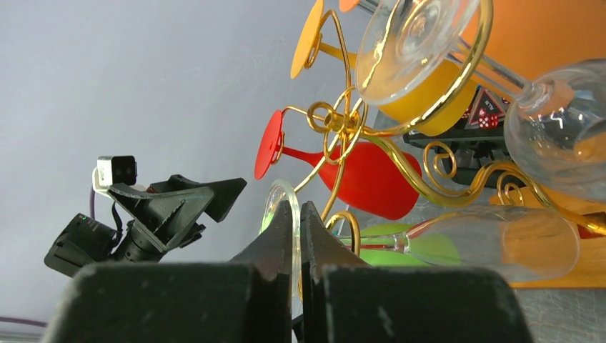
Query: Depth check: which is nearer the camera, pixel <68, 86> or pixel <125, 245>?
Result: pixel <125, 245>
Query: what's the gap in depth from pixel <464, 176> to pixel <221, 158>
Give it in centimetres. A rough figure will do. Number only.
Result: 29
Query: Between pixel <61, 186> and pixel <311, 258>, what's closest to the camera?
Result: pixel <311, 258>
